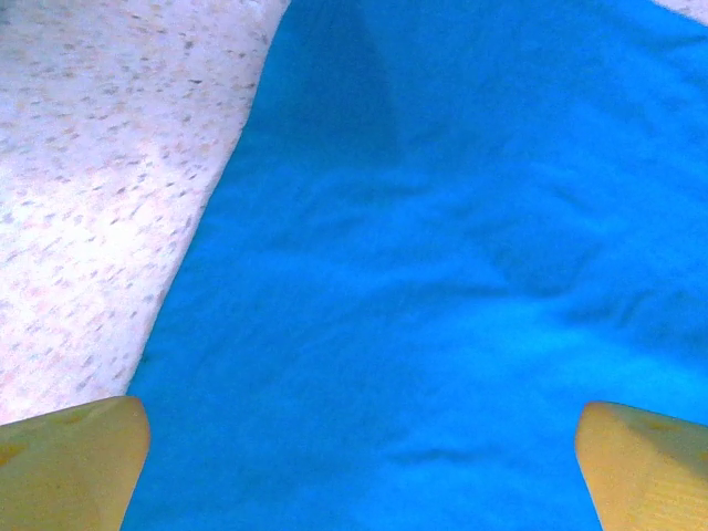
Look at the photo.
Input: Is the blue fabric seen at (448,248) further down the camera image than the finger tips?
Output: No.
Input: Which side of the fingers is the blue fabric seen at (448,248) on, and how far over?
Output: Around 4.0 cm right.
